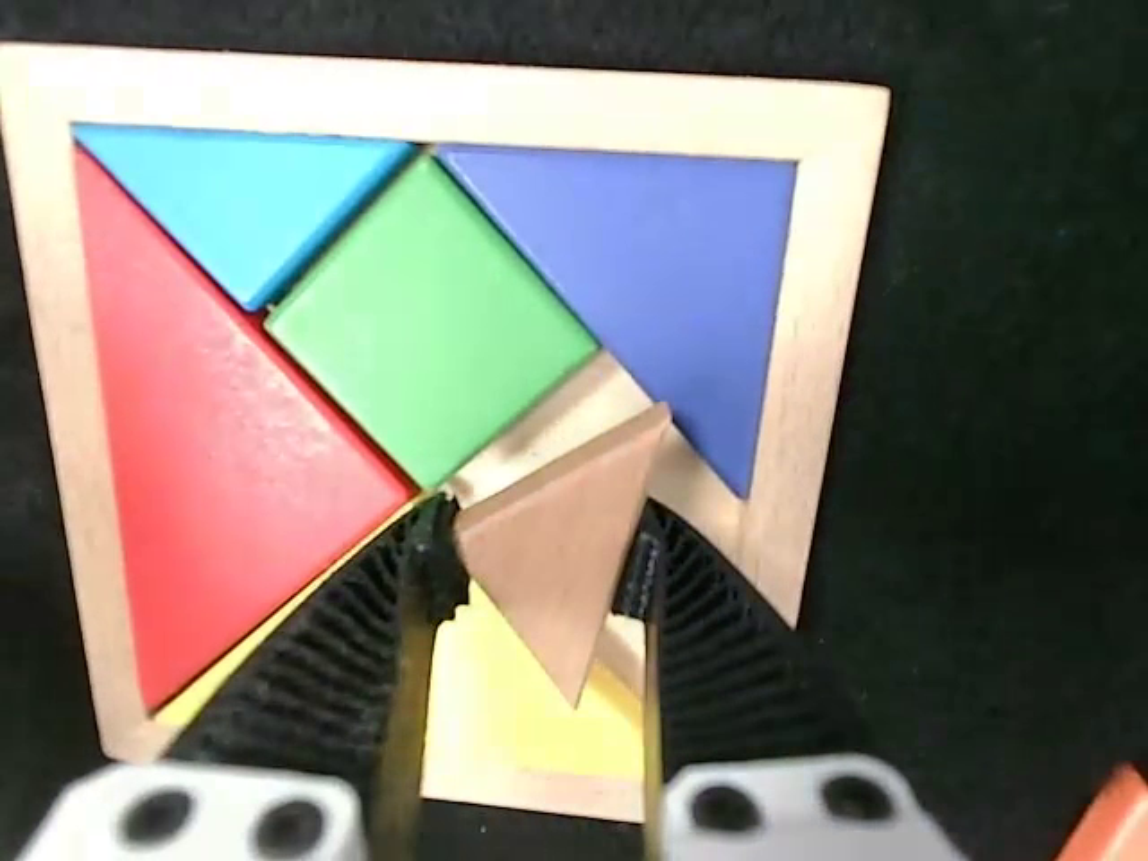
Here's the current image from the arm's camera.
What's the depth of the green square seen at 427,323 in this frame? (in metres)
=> 0.118
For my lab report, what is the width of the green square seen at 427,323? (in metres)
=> 0.035
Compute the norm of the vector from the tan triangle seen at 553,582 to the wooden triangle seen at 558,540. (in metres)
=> 0.007
